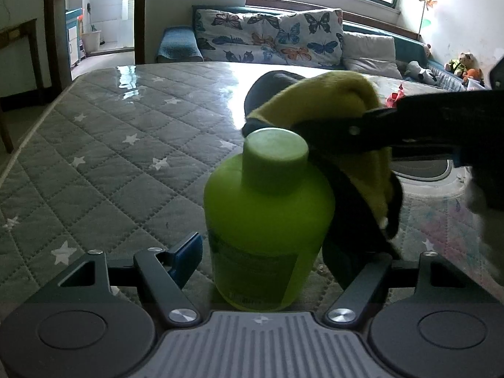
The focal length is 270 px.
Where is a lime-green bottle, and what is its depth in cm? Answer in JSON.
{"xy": [264, 225], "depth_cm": 10.3}
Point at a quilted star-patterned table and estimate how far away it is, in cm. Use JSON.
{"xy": [115, 151], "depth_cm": 28.6}
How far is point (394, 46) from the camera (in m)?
1.95
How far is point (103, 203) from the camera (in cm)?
22.3
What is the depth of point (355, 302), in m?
0.07
